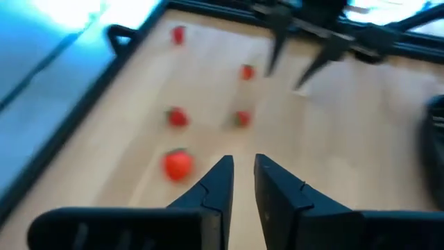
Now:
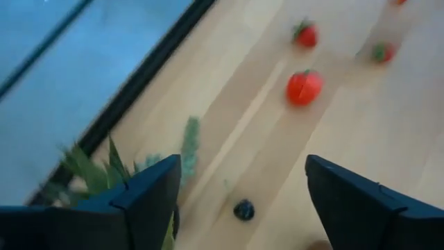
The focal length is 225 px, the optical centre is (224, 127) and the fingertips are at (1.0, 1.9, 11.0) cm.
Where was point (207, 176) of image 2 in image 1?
out of view
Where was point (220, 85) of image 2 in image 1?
[107, 174]
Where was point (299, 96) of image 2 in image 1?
[174, 172]
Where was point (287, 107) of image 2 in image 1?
[169, 182]
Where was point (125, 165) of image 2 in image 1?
out of view
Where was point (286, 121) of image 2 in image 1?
[169, 196]
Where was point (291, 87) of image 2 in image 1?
[166, 165]
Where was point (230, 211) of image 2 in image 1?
out of view
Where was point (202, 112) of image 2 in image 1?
[89, 201]
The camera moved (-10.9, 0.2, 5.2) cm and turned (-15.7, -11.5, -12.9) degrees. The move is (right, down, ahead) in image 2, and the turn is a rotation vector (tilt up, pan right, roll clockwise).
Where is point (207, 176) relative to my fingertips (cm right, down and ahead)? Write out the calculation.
In image 1: out of view, so can't triangulate
Estimated depth ~ 29.5 cm
Right of the camera = (x - centre x) * depth / focal length = (207 - 224) * 29.5 / 225 = -2.2 cm
Down from the camera = (y - centre y) * depth / focal length = (176 - 127) * 29.5 / 225 = 6.4 cm
Offset = (right, down, depth) - fingertips = (-2.2, 6.4, 29.5) - (1.0, 1.9, 11.0) = (-3.2, 4.5, 18.5) cm
Between the fingers? no
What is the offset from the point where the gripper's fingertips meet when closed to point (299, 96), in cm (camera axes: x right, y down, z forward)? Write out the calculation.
In image 1: (174, 172)
Lens distortion: small
Corrected for the turn = (174, 172) rotated by (15.7, 11.5, 12.9) degrees = (219, 103)
Parallax in x = 219 - 299 = -80 px
Pixels from centre = 219 - 224 = -5 px
Depth = (focal length * move right - pixels from centre * move ahead) / parallax = (225 * (-10.9) - (-5) * 5.2) / (-80) = (-2452.5 - (-26)) / (-80) = -2426.5 / (-80) = 30.3 cm
Right of the camera = (x - centre x) * depth / focal length = (299 - 224) * 30.3 / 225 = 10.1 cm
Down from the camera = (y - centre y) * depth / focal length = (96 - 127) * 30.3 / 225 = -4.2 cm
Offset = (right, down, depth) - fingertips = (10.1, -4.2, 30.3) - (1.0, 1.9, 11.0) = (9.1, -6.1, 19.3) cm
Between the fingers? no
